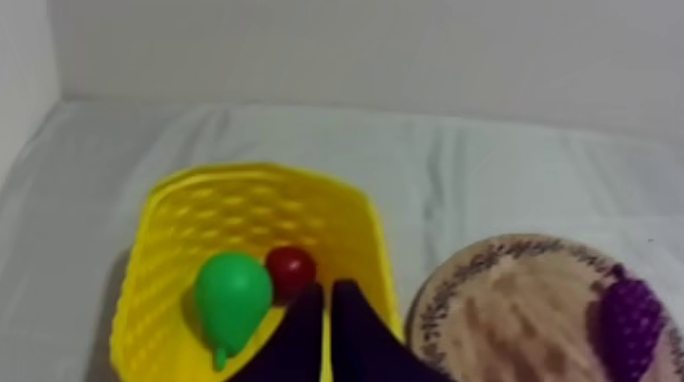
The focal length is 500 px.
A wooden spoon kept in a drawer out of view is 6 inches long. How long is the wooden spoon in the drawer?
6 inches.
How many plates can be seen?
One plate.
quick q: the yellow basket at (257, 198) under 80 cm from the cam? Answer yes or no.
Yes
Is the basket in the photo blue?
No, it's yellow.
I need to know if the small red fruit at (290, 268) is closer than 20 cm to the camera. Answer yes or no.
No
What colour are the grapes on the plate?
The grapes are purple.
